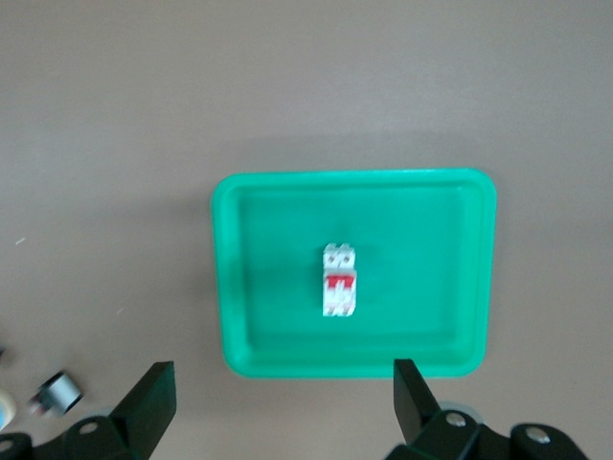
depth reading for point [203, 311]	49.6 cm
dist point [420, 284] to point [203, 311]	28.8 cm
measured distance point [460, 433] to point [146, 179]	45.6 cm
depth to point [458, 341]	48.5 cm
point [392, 218] minus point [460, 433] depth	36.3 cm
